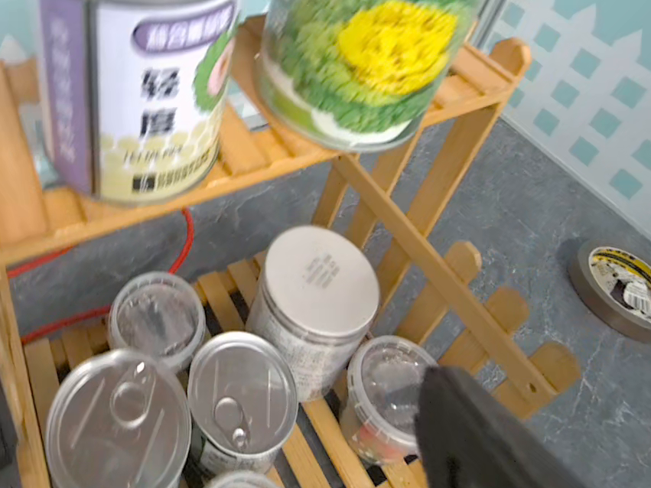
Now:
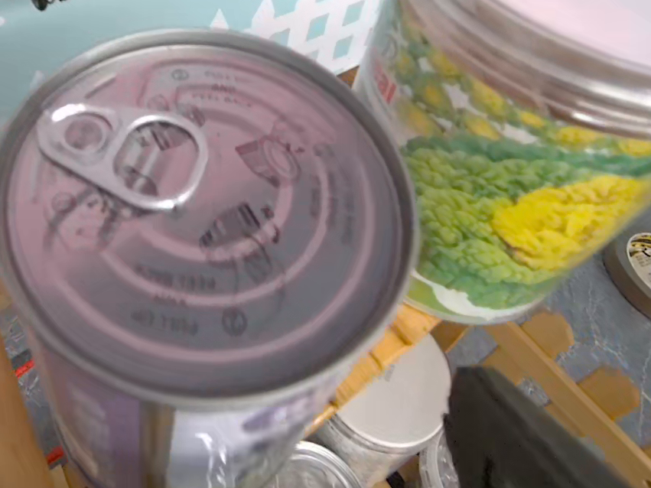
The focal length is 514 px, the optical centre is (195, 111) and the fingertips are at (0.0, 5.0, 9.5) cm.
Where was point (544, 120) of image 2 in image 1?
out of view
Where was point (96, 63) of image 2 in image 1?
out of view
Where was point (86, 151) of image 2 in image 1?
out of view
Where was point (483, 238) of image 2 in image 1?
[334, 59]
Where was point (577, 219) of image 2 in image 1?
[386, 39]
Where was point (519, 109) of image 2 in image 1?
out of view
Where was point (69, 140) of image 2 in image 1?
out of view
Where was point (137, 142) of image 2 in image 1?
out of view
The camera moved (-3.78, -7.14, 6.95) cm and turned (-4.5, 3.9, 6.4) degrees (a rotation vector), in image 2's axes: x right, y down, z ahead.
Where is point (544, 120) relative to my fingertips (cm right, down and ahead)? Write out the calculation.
Match in image 1: out of view, so can't triangulate
Estimated depth: about 10.9 cm
Right of the camera = (x - centre x) * depth / focal length = (544 - 195) * 10.9 / 514 = 7.4 cm
Down from the camera = (y - centre y) * depth / focal length = (120 - 111) * 10.9 / 514 = 0.2 cm
From the fingertips = (right, down, depth) - fingertips = (7.4, 0.2, 10.9) - (0.0, 5.0, 9.5) = (7.4, -4.8, 1.4) cm
Between the fingers? no
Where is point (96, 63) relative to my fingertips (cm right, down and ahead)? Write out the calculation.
Match in image 1: out of view, so can't triangulate
Estimated depth: about 10.4 cm
Right of the camera = (x - centre x) * depth / focal length = (96 - 195) * 10.4 / 514 = -2.0 cm
Down from the camera = (y - centre y) * depth / focal length = (63 - 111) * 10.4 / 514 = -1.0 cm
From the fingertips = (right, down, depth) - fingertips = (-2.0, -1.0, 10.4) - (0.0, 5.0, 9.5) = (-2.0, -6.0, 0.9) cm
Between the fingers? no
